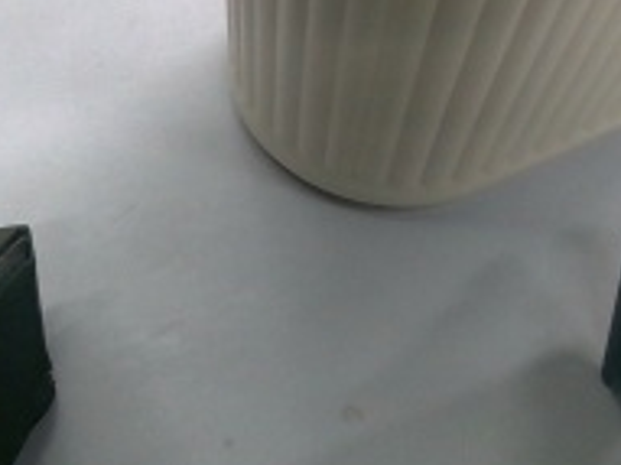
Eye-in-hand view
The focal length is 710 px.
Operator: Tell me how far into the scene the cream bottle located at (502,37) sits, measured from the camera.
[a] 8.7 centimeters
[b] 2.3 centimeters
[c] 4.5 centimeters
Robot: a
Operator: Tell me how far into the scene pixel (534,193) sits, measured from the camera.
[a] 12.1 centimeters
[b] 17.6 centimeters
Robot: a
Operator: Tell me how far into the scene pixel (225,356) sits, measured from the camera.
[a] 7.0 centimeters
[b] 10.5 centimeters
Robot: b
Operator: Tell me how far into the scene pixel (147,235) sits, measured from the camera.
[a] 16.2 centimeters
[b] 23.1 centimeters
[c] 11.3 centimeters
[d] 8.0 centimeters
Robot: c
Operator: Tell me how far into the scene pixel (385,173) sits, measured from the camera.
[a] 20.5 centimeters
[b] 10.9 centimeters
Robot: b
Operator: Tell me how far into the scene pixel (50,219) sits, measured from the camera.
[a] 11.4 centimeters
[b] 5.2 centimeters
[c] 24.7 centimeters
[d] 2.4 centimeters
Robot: a
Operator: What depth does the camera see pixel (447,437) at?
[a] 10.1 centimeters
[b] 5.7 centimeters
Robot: a
